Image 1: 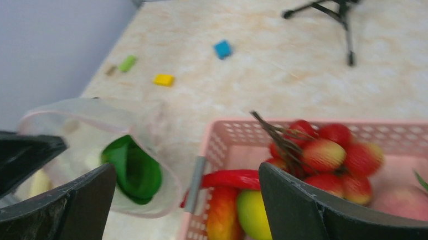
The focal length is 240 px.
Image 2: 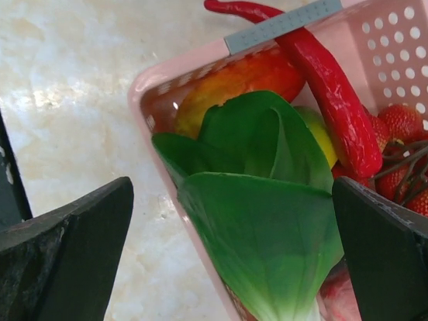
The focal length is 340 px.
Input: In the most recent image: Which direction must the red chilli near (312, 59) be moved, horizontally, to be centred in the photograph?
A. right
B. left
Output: B
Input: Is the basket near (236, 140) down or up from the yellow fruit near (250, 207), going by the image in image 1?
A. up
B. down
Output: A
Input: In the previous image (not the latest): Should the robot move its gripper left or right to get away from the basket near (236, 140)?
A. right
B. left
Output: B
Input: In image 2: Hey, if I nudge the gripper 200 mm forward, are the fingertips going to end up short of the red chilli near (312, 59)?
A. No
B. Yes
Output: A
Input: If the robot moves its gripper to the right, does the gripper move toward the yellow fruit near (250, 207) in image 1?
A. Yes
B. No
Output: A
